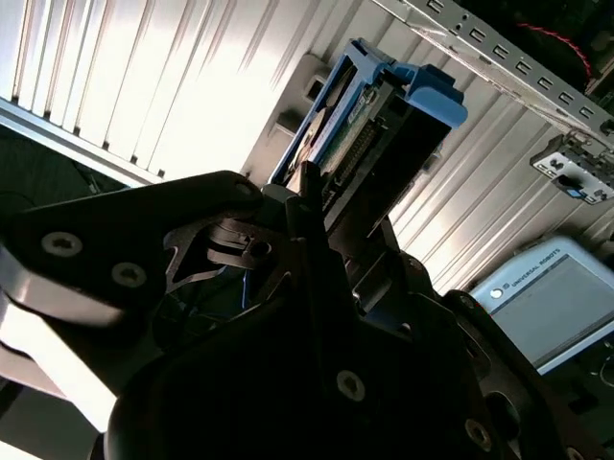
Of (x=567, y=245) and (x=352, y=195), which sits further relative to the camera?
(x=567, y=245)

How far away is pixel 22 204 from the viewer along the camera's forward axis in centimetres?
151.2

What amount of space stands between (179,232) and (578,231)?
61.9 cm

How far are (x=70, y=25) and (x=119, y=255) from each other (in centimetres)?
49.3

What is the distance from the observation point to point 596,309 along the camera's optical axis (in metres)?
0.58

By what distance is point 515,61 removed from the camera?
27.8 centimetres

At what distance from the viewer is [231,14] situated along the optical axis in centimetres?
42.2

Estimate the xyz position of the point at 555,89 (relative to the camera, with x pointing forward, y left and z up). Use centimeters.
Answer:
(28.6, -19.1, 10.6)

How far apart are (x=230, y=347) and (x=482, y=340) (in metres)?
0.08

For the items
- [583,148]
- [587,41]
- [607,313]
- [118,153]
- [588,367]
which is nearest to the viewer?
[583,148]

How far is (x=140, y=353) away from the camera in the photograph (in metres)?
0.07

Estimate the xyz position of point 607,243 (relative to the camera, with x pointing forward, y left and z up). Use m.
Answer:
(0.548, -0.442, -0.023)

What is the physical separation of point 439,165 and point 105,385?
50.3 centimetres

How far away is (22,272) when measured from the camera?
6.3 cm

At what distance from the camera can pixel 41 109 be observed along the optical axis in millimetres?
485

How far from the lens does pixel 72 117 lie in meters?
0.49

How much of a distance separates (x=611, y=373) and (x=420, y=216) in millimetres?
2026

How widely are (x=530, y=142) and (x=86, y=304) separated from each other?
1.788 feet

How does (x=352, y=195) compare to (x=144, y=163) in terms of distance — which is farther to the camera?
(x=144, y=163)

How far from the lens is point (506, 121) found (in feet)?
1.54

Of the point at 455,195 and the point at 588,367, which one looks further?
the point at 588,367

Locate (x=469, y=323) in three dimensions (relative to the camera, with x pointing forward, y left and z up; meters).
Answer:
(0.115, -0.050, -0.029)

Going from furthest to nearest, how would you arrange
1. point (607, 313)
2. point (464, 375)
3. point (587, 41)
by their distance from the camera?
point (607, 313) → point (587, 41) → point (464, 375)
